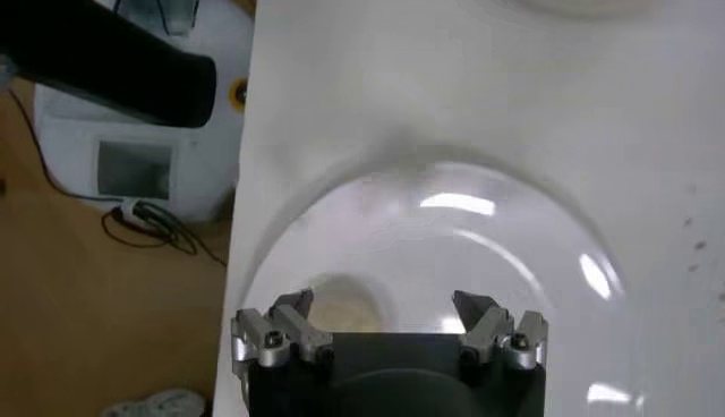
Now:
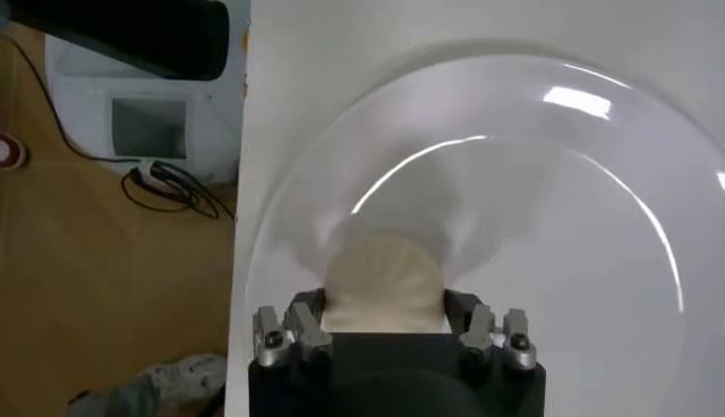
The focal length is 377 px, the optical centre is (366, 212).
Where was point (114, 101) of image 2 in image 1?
[102, 143]
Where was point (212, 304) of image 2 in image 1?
[185, 339]
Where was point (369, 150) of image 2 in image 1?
[337, 231]
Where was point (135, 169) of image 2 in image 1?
[117, 207]
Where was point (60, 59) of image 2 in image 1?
[50, 103]
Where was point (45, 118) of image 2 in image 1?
[26, 152]
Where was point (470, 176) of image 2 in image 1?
[417, 252]
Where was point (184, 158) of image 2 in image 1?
[166, 198]
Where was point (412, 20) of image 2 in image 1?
[374, 126]
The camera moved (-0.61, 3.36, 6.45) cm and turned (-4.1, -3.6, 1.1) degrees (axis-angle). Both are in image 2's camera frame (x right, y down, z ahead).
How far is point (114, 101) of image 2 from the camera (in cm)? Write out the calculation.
Same point in image 1: (102, 143)
Lens distortion: small
With the camera's turn undone = (102, 143) rotated by (4.1, 3.6, -1.1) degrees = (131, 123)
Parallax in y = 123 − 101 = 22 px
Pixels from centre = 123 − 212 = -89 px
Depth = (focal length × move down − pixels from centre × move ahead) ÷ parallax = (377 × 3.36 − (-89) × 6.45) ÷ 22 = (1266.72 − (-574.05)) ÷ 22 = 1840.77 ÷ 22 = 83.7 cm
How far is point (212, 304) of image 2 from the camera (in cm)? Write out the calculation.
Same point in image 1: (185, 339)
Lens distortion: small
With the camera's turn undone = (185, 339) rotated by (4.1, 3.6, -1.1) degrees = (219, 310)
Parallax in x = 219 − 212 = 7 px, too small to triangulate
Estimated depth ≈ 104.2 cm
